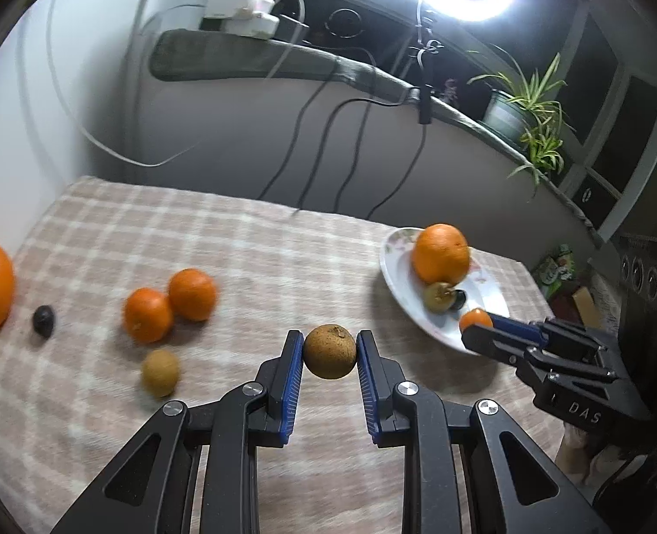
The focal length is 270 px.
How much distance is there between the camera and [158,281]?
0.611 ft

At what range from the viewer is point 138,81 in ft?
0.85

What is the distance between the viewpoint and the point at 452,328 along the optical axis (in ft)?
0.83

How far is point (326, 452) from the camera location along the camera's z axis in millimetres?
140

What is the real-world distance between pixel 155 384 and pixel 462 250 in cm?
29.7

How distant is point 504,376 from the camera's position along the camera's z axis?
0.23m

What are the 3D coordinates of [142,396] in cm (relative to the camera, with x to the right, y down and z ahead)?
(-11.8, 8.1, 12.3)

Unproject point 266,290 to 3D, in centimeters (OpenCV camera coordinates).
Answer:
(-5.2, 2.0, 22.0)

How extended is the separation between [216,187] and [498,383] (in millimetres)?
501

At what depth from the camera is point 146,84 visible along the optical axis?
0.27 m

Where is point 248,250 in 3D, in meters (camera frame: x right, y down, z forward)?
(-0.076, -0.016, 0.244)

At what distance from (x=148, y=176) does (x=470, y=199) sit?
2.116ft

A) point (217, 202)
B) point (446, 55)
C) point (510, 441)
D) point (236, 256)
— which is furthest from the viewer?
point (446, 55)

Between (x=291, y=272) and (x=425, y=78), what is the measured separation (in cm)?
37.5

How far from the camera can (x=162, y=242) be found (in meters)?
0.21

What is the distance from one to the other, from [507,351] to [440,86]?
1.20 meters

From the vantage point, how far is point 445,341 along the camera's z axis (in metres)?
0.20

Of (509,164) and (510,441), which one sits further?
(509,164)

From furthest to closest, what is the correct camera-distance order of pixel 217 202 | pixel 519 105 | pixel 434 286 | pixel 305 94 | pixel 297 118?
pixel 519 105, pixel 297 118, pixel 305 94, pixel 217 202, pixel 434 286

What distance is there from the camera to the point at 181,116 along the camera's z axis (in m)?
0.33

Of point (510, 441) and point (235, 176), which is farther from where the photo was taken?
point (235, 176)

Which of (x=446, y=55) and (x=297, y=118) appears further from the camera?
(x=446, y=55)

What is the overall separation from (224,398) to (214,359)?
10.5 centimetres
